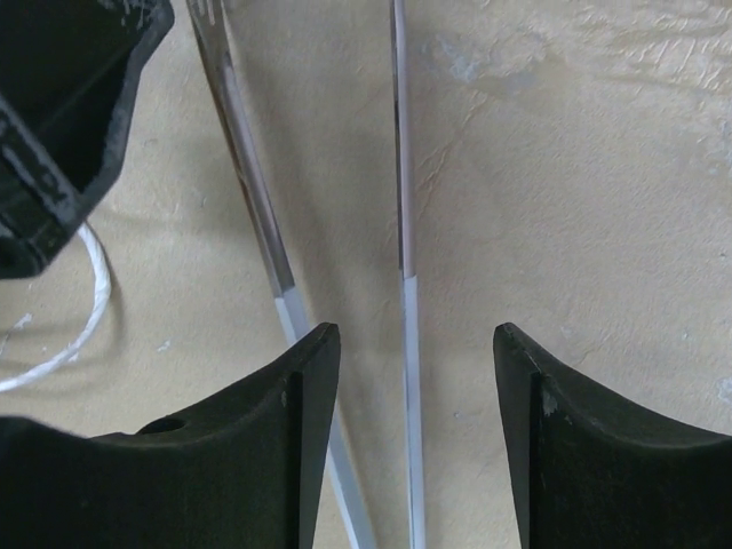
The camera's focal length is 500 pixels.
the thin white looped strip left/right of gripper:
Left
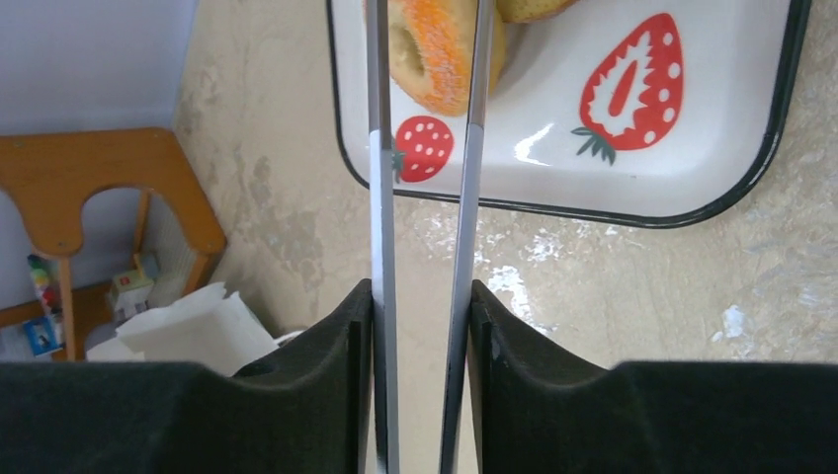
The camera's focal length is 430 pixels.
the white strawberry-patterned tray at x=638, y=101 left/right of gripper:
Right
